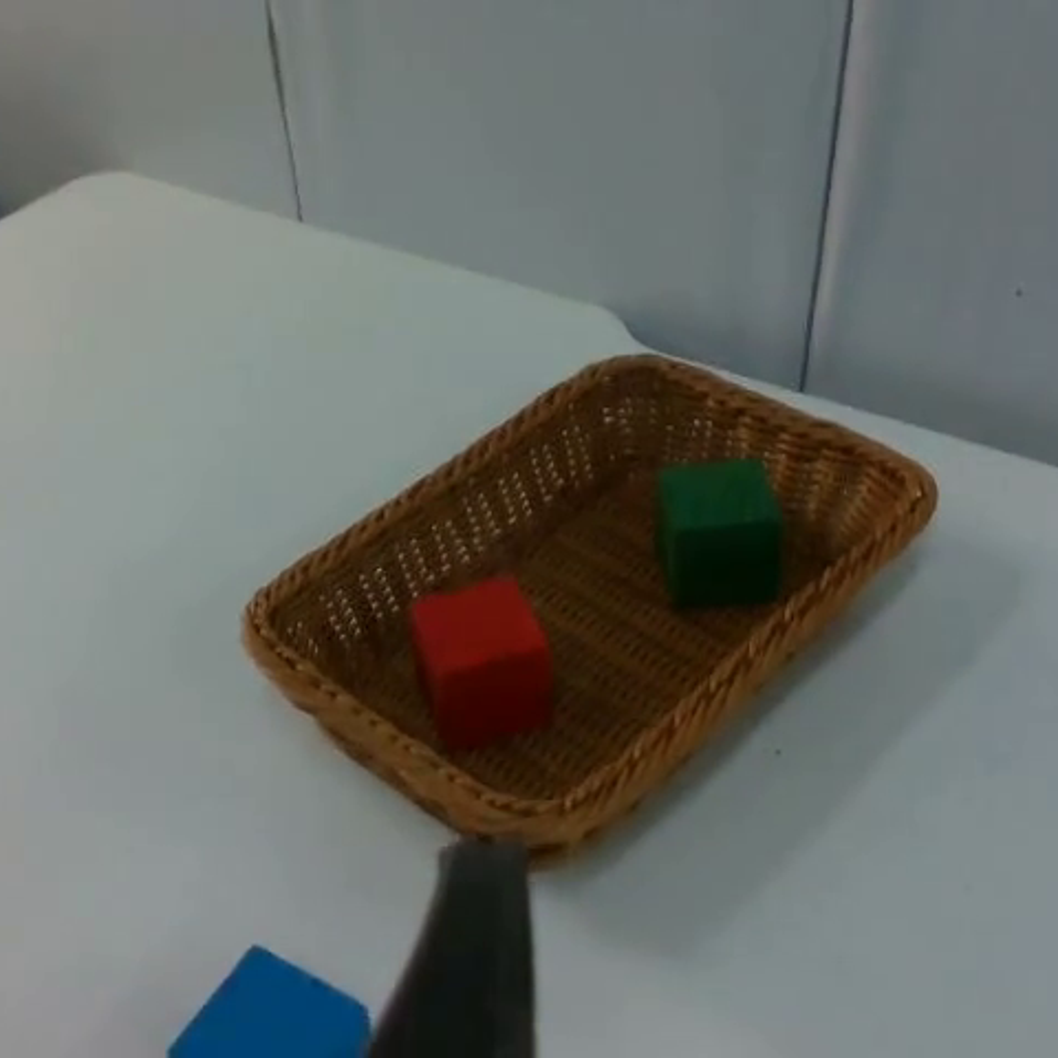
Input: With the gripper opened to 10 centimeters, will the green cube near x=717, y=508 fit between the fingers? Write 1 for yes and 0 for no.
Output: 1
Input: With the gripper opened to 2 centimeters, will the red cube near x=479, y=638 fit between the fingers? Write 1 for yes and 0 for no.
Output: 0
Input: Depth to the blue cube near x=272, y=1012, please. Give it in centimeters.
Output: Estimated at 45.8 centimeters.
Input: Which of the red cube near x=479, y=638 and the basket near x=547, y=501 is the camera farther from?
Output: The basket is the more distant one.
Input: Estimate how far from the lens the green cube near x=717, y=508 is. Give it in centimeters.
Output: Looks like 61.2 centimeters.
